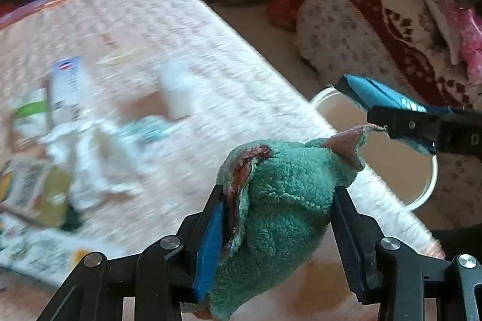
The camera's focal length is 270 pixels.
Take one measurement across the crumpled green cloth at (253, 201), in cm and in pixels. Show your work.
True span ≈ 5.3 cm
Endpoints: (216, 180), (321, 241)
Apparent span = √((321 - 216)² + (241 - 180)²) = 121 px
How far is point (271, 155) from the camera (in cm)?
11.4
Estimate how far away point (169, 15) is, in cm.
41.0
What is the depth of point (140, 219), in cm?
19.9
